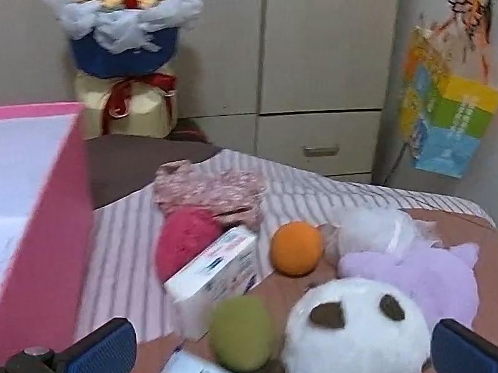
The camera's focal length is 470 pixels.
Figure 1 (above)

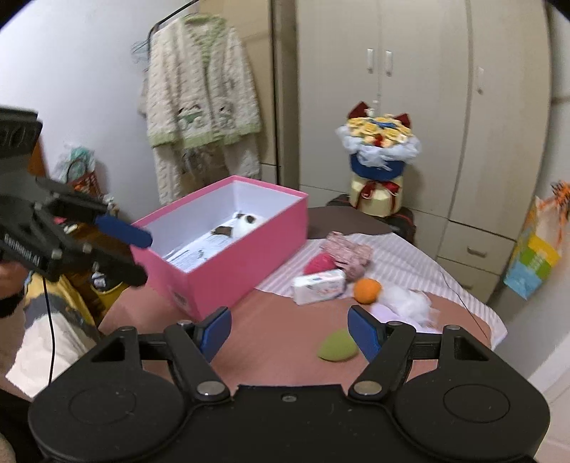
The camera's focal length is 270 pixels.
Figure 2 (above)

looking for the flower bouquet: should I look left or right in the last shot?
right

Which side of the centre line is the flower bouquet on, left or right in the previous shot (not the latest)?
left

